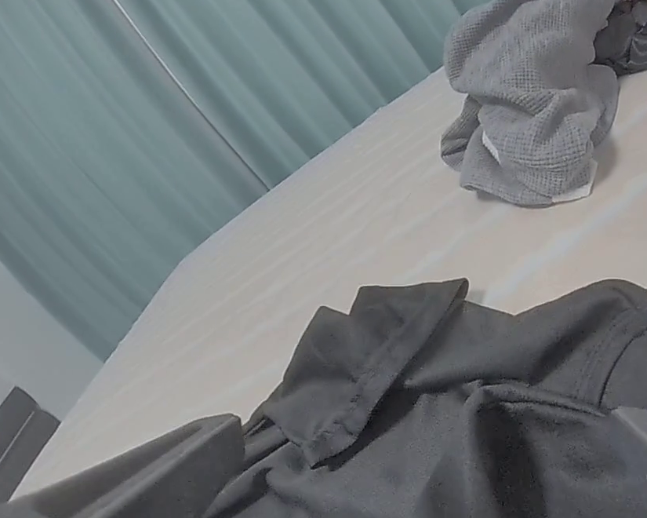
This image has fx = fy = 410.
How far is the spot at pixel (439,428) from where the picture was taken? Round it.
7 inches

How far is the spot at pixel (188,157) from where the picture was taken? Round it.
66 inches

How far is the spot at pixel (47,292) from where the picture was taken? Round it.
87 inches

